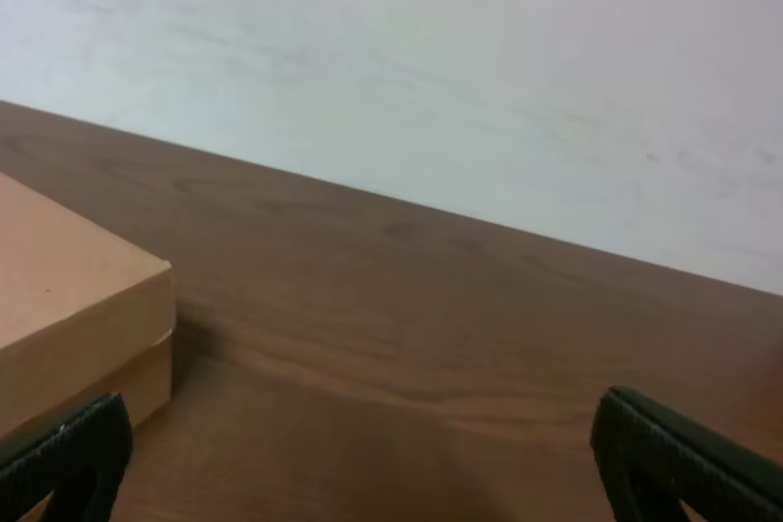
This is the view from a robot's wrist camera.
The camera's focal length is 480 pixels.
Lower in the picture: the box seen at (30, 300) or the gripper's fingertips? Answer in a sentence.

The gripper's fingertips are lower in the picture.

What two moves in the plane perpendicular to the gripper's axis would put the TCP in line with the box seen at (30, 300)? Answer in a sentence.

The sideways and vertical offset from the gripper's axis to the box seen at (30, 300) is 5.3 in left and 1.1 in down.

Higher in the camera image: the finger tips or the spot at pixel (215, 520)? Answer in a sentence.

In the camera image, the finger tips appear higher than the spot at pixel (215, 520).

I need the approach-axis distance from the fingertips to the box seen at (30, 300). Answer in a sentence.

The axial distance from the jaws to the box seen at (30, 300) is 3.8 in.

